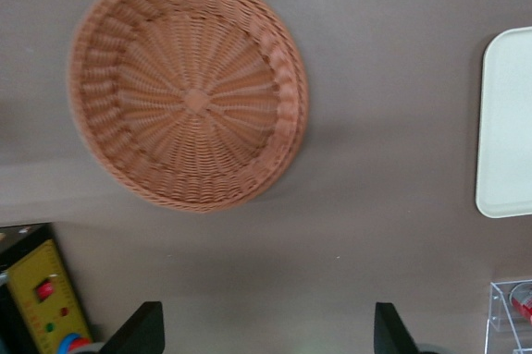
The lateral shift required before the jaws line up with the basket at 191,88 is 13.0 centimetres to the left.
Depth-wise, along the approach, the basket at 191,88 lies in front of the fingers by 34.6 centimetres.
